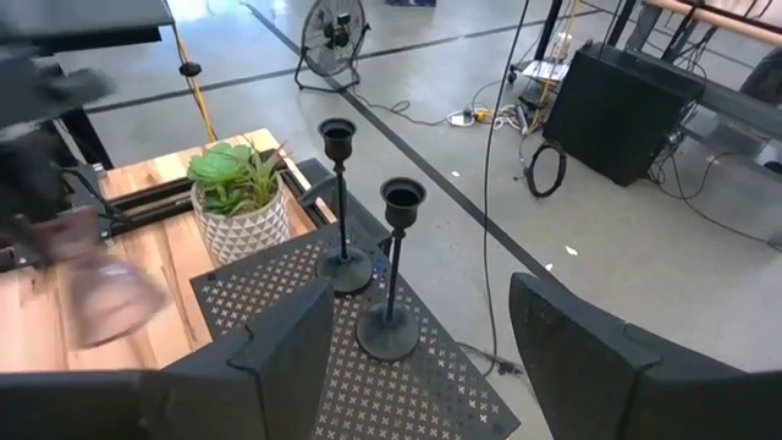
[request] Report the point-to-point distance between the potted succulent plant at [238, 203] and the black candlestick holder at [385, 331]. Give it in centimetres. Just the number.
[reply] 28.7
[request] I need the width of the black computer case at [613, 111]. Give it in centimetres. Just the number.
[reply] 60.3
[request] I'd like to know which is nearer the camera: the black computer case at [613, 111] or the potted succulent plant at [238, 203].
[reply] potted succulent plant
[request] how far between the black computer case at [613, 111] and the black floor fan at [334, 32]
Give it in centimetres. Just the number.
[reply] 177.8
